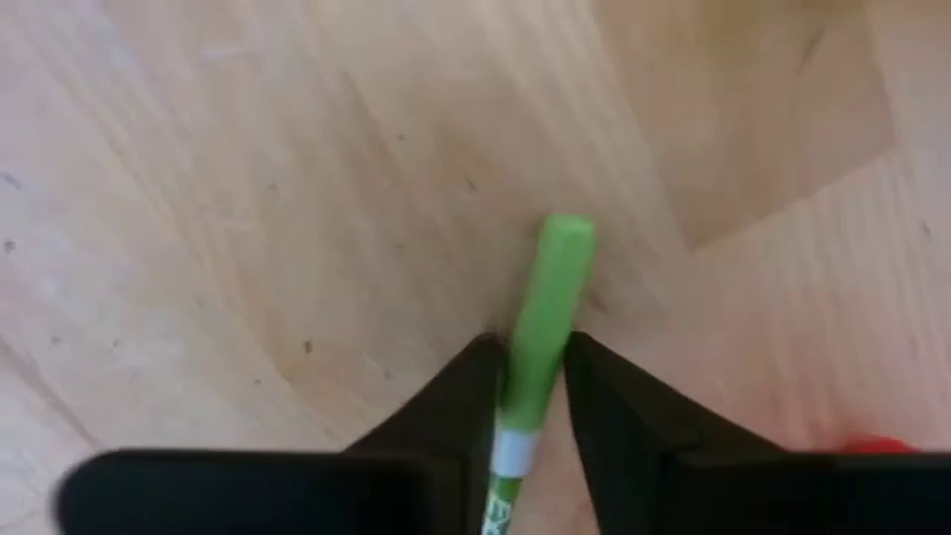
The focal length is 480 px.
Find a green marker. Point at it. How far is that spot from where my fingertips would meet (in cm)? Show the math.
Where the fingertips would meet: pixel (524, 350), depth ≈ 10.9 cm
Green marker: pixel (546, 303), depth ≈ 9.2 cm
Forward = object depth − fingertip depth = 9.2 − 10.9 = -1.7 cm
Right of the fingertips ≈ 0.2 cm
Down from the fingertips ≈ -1.2 cm
Straight-line distance = √(forward² + right² + down²) = √((-1.7)² + 0.2² + (-1.2)²) = 2.1 cm
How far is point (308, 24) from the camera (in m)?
0.08
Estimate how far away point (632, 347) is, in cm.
10.1
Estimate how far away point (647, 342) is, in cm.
10.1
